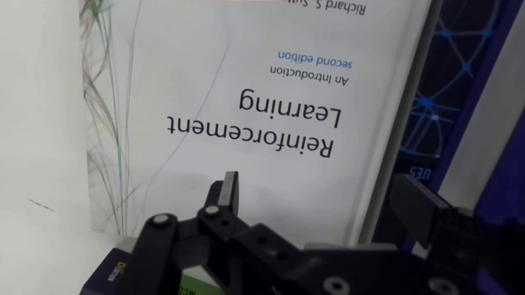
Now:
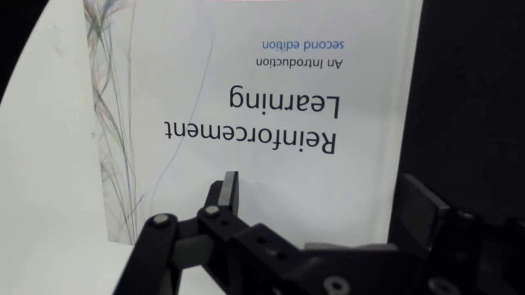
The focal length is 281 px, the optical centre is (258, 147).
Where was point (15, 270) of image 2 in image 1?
out of view
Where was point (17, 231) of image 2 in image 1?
out of view
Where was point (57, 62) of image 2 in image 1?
out of view
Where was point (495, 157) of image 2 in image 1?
hidden
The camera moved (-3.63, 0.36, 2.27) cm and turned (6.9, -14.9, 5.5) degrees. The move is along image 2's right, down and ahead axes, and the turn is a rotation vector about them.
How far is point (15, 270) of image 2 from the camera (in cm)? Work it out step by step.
In image 1: out of view, so can't triangulate
Depth ≈ 30.8 cm
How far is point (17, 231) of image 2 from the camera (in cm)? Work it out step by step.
In image 1: out of view, so can't triangulate
Depth ≈ 29.4 cm
